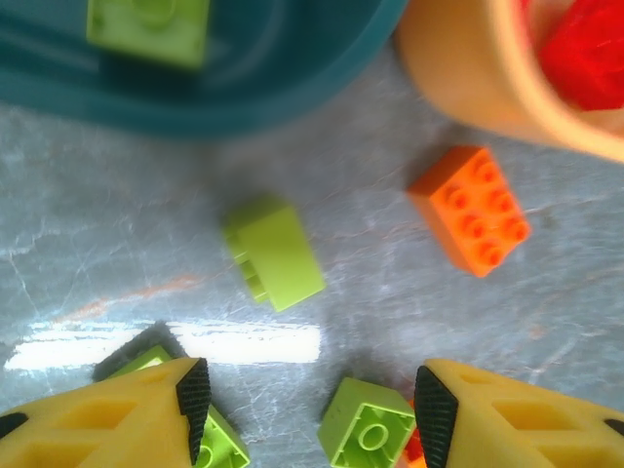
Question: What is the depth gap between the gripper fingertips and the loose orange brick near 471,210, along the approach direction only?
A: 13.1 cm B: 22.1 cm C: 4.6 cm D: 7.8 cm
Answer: D

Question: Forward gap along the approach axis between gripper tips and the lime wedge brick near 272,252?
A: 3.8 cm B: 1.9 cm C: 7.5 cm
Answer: A

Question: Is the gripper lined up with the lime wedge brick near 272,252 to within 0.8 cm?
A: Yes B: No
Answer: B

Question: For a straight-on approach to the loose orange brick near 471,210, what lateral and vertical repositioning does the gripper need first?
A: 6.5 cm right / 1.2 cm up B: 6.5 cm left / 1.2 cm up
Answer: A

